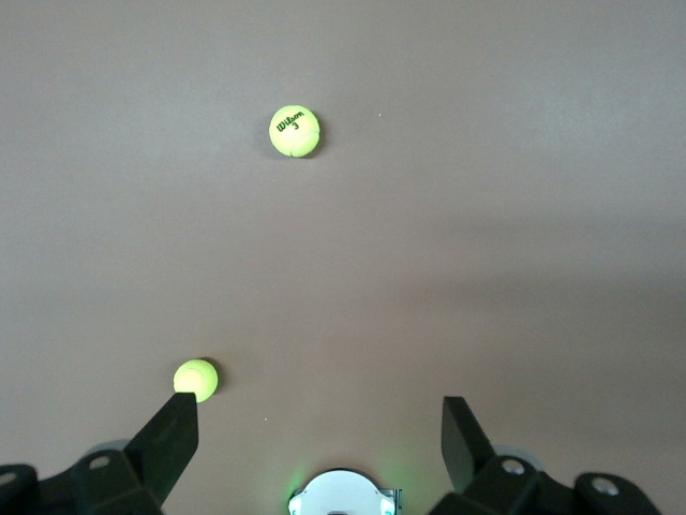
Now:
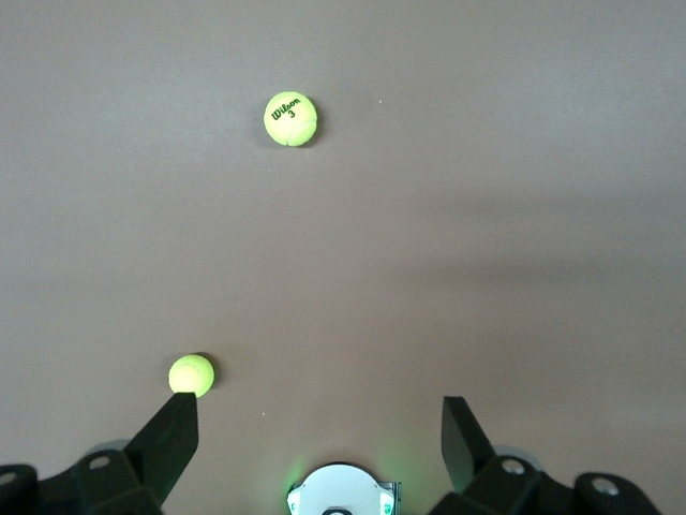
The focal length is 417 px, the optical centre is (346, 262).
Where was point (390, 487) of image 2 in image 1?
[391, 494]
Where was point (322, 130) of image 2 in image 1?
[324, 141]
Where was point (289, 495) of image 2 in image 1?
[291, 501]
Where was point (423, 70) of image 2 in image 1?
[421, 85]
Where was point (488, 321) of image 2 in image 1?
[486, 326]
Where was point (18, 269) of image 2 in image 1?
[30, 276]
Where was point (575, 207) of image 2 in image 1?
[568, 215]
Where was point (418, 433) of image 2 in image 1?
[418, 439]
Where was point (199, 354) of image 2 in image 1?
[204, 359]
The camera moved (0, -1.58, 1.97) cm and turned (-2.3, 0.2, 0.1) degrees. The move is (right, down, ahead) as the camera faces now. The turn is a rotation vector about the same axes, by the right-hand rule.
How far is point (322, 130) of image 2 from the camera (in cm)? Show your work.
Match in image 1: (324, 141)
Lens distortion: small
With the camera's turn undone = (324, 141) rotated by (2.3, -0.2, -0.1) degrees = (322, 123)
Parallax in y = 123 − 130 = -7 px, too small to triangulate
Estimated depth ≈ 58.4 cm
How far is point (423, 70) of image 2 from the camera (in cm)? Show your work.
Match in image 1: (421, 85)
Lens distortion: small
With the camera's turn undone = (421, 85) rotated by (2.3, -0.2, -0.1) degrees = (421, 65)
Parallax in y = 65 − 70 = -5 px, too small to triangulate
Estimated depth ≈ 56.0 cm
